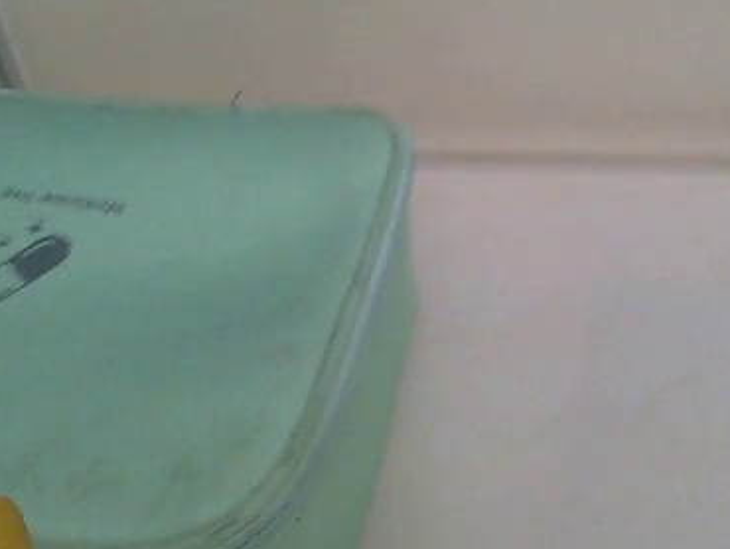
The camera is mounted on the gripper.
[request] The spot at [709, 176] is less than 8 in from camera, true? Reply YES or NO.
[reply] NO
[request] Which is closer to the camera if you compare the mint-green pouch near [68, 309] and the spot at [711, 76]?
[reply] The mint-green pouch near [68, 309]
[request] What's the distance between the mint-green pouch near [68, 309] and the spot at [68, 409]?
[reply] 1.8 in
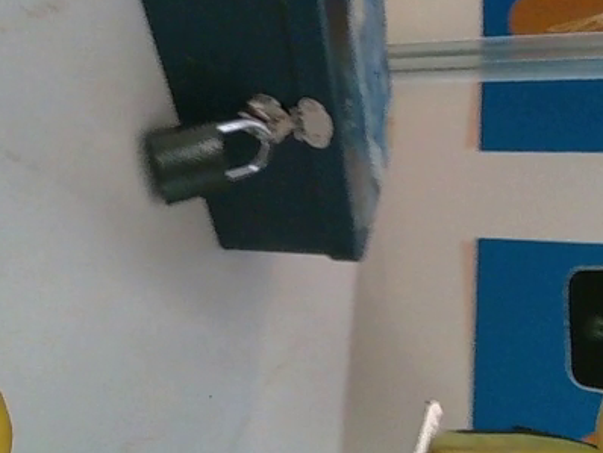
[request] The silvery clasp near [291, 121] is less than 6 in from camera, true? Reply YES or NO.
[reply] NO
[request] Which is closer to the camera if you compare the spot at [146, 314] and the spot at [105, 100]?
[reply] The spot at [105, 100]
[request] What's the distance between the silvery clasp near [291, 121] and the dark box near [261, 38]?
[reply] 1.5 in
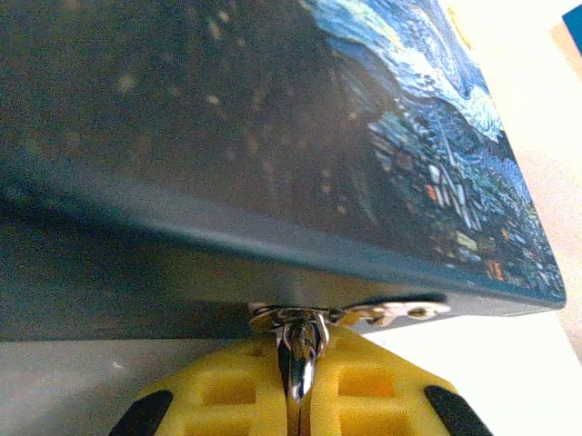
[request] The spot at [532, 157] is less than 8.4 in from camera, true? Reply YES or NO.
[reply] NO
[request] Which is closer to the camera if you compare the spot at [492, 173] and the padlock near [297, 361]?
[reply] The padlock near [297, 361]
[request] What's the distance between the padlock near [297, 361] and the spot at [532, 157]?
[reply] 19.1 in
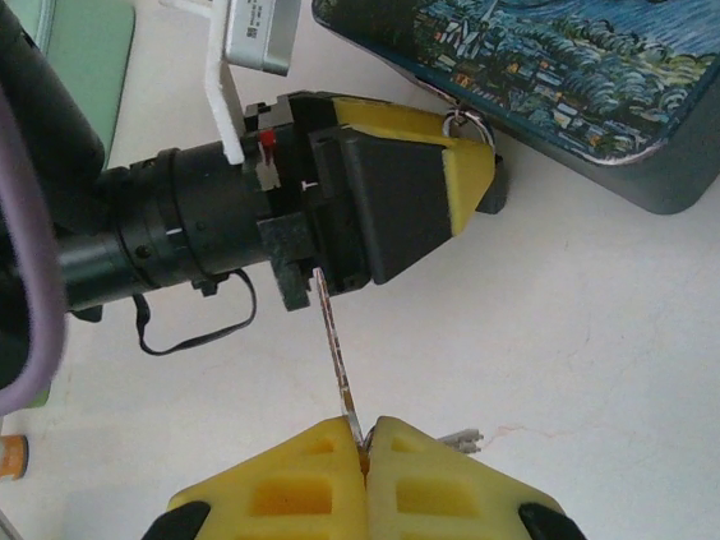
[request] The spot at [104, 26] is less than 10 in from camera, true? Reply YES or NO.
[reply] NO
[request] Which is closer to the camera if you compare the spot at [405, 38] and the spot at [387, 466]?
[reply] The spot at [387, 466]
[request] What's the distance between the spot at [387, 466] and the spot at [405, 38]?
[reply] 6.6 in
